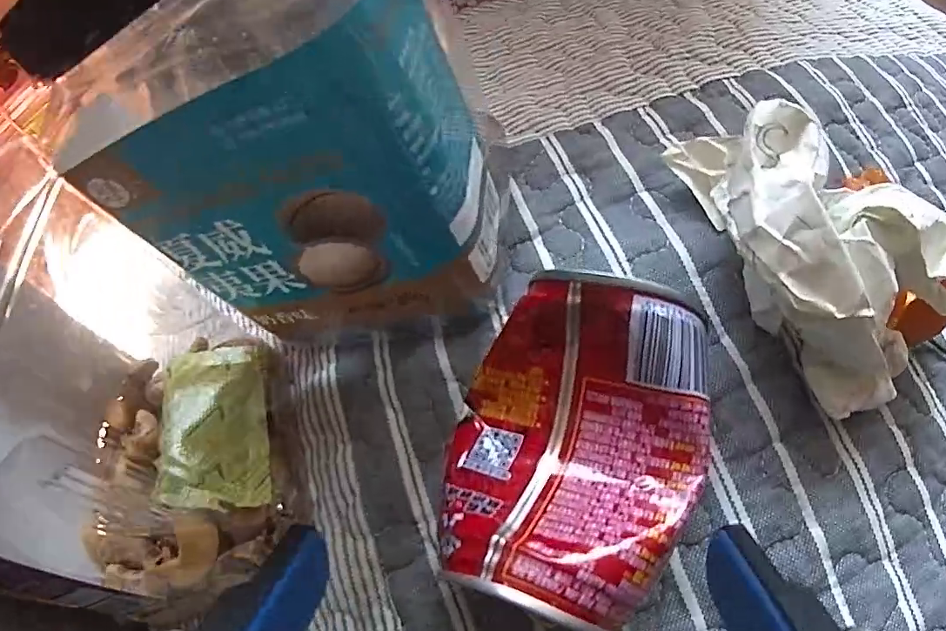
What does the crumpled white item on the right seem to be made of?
Paper or thin tissue
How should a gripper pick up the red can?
Grip it gently around its sides, since its thin wall could crush further.
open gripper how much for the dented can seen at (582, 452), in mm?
58 millimetres
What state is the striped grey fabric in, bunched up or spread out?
It is spread out mostly flat beneath the objects.
